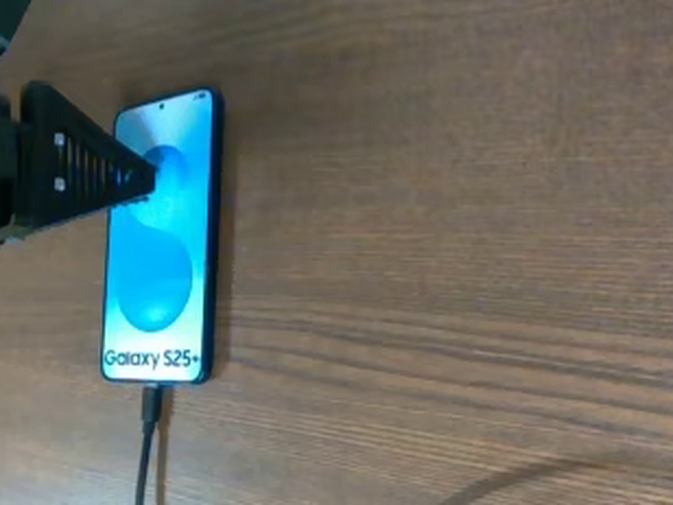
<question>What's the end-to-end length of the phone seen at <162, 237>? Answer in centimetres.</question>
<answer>It measures roughly 15.7 centimetres.</answer>
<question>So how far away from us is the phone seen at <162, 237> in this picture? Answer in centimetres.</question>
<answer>The depth is 38.9 centimetres.</answer>
